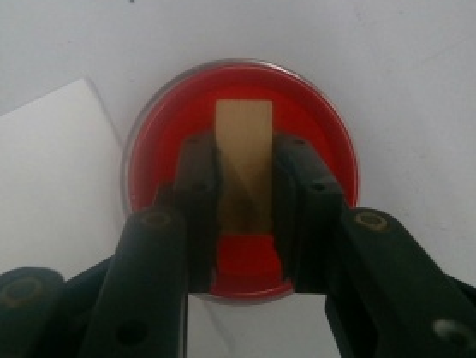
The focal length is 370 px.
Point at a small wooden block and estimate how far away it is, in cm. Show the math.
Pixel: (243, 115)
Opposite edges: (243, 100), (243, 233)
Apparent size = 233 − 100 = 133 px
Physical size ≈ 3.3 cm
Distance from the camera = focal length × physical size ÷ apparent size = 370 × 3.3 ÷ 133 = 9.2 cm
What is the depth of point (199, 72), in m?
0.119
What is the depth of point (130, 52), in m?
0.133
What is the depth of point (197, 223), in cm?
7.5
